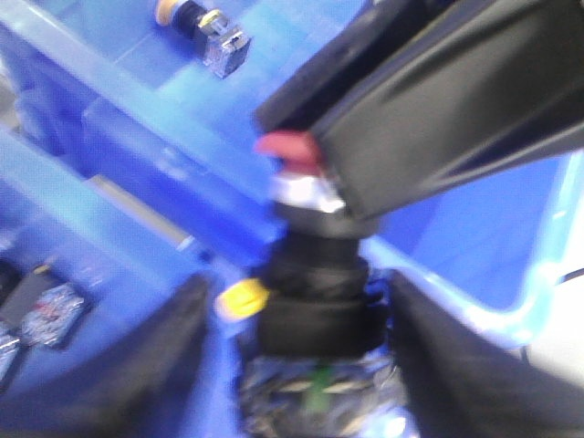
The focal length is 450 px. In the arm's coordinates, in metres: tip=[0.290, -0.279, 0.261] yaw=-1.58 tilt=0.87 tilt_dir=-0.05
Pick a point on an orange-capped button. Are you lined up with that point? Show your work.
Orange-capped button: at (196, 18)
Going straight down, the gripper lands at: (290, 328)
Gap right in the image ≈ -0.071 m
Gap up in the image ≈ 0.283 m
Image right, in the arm's axes = (cos(yaw), sin(yaw)) = (cos(-1.58), sin(-1.58)) = (-0.009, -1.000)
Image up, in the arm's axes = (-sin(yaw), cos(yaw)) = (1.000, -0.009)
Move = gap right · image right + gap up · image up = -0.071 · (-0.009, -1.000) + 0.283 · (1.000, -0.009) = (0.284, 0.068) m
Target = tip + move = (0.290, -0.279) + (0.284, 0.068) = (0.574, -0.211) m
Distance to move = √(0.284² + 0.068²) = 0.292 m
Lined up (within 0.02 m)? 0.292 ≥ 0.02, so no
